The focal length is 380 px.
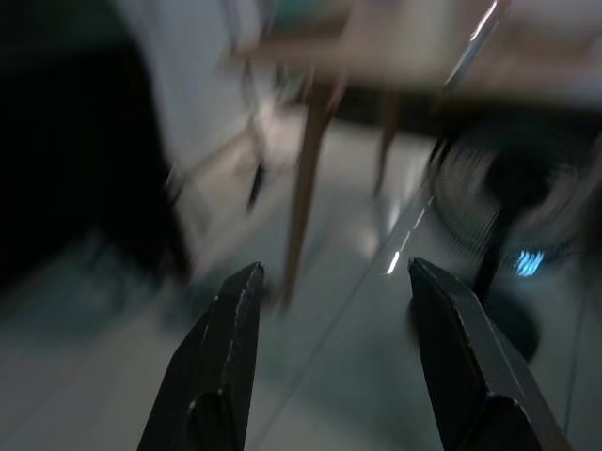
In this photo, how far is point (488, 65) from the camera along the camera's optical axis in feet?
1.500

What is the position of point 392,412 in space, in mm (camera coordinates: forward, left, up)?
(827, -191, -406)

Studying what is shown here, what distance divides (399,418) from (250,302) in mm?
852

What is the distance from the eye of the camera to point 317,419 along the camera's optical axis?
83.3cm

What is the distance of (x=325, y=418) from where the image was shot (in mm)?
832

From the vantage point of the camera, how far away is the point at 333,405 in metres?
0.847

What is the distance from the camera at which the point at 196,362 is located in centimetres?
7.1

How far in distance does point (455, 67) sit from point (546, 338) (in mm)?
739

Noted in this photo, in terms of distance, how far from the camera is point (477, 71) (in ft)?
1.480

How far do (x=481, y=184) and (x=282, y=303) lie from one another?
23.55 inches

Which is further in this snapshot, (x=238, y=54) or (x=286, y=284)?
(x=286, y=284)

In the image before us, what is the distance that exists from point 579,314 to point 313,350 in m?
0.652

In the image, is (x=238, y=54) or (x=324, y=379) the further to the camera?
(x=324, y=379)

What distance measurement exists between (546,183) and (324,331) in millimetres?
590

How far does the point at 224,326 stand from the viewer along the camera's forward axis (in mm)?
80

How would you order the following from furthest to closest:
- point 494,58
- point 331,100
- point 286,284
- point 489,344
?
point 286,284, point 331,100, point 494,58, point 489,344

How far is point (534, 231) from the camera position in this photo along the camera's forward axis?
0.717 metres

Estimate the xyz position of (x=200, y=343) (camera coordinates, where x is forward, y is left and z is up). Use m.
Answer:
(0.076, 0.020, -0.023)

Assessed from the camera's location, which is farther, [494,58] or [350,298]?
[350,298]

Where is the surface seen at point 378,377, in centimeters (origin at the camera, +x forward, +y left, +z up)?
(88.0, -17.1, -34.9)

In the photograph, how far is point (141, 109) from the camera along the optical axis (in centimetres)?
84.7

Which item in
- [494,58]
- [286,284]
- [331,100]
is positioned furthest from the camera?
[286,284]

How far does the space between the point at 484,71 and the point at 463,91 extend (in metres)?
0.036
